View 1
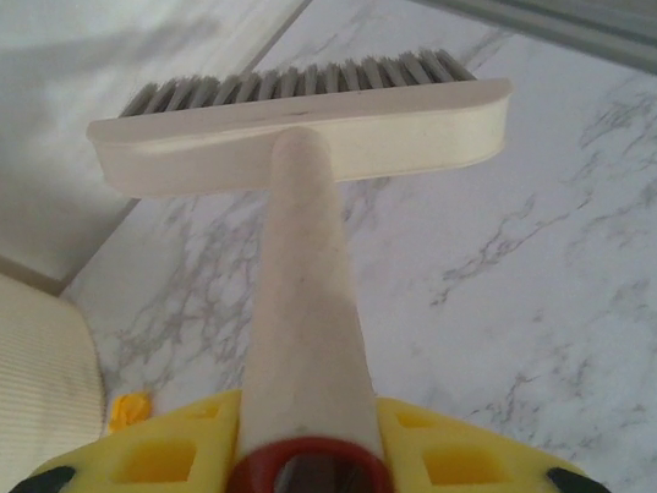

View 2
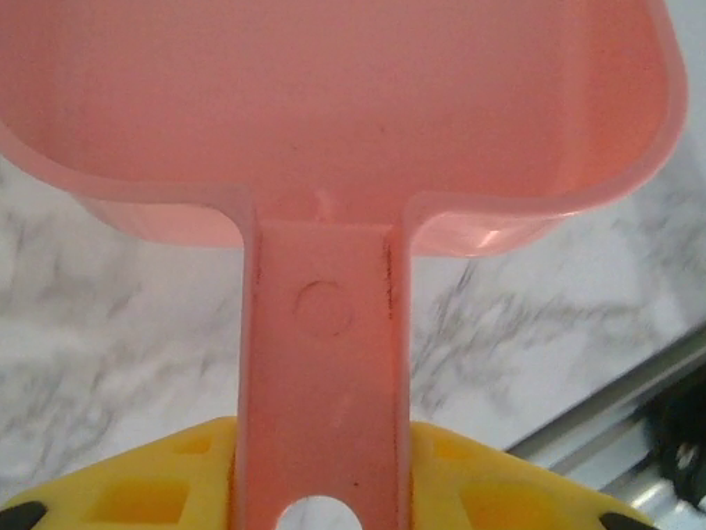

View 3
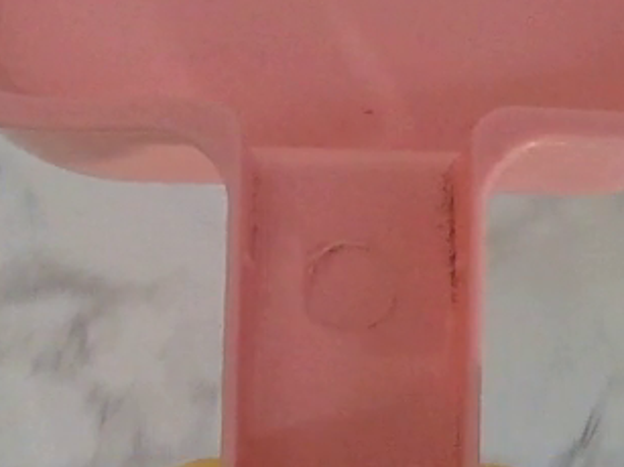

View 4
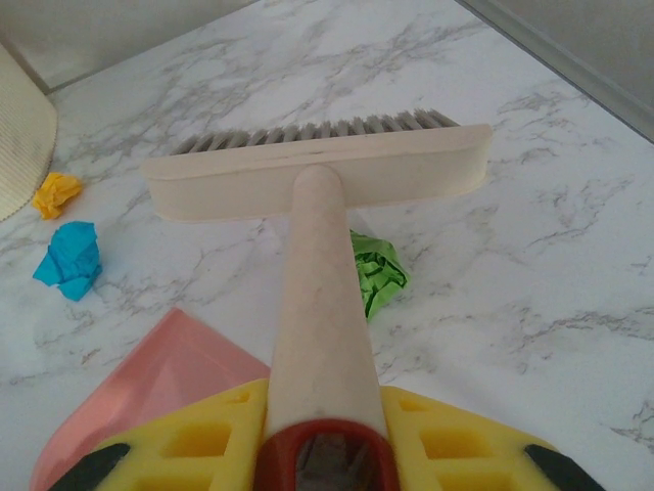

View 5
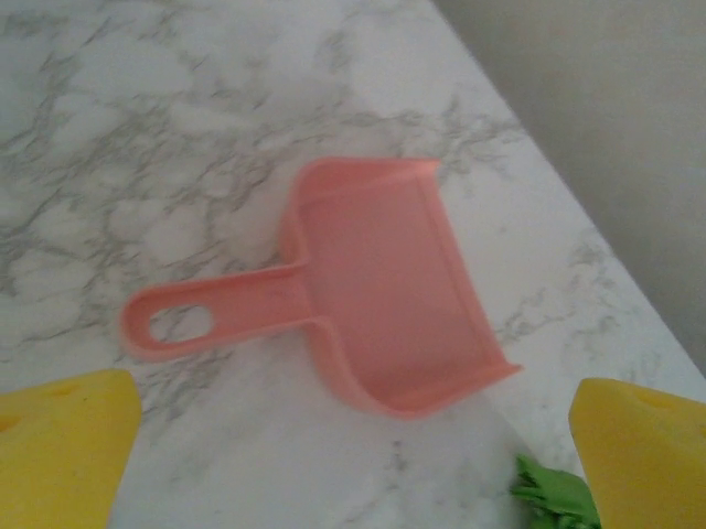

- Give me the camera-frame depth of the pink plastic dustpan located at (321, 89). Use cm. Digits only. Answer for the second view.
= 13.1
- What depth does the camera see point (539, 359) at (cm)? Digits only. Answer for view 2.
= 29.6
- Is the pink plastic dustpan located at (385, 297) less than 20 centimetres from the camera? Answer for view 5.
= nope
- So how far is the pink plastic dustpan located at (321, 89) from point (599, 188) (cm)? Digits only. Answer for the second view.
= 6.8
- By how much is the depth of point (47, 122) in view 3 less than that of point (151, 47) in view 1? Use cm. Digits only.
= 38.4
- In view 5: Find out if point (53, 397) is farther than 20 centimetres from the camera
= nope
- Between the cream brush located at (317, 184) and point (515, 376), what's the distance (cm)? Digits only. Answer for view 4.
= 15.6
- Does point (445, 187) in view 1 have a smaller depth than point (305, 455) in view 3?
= nope
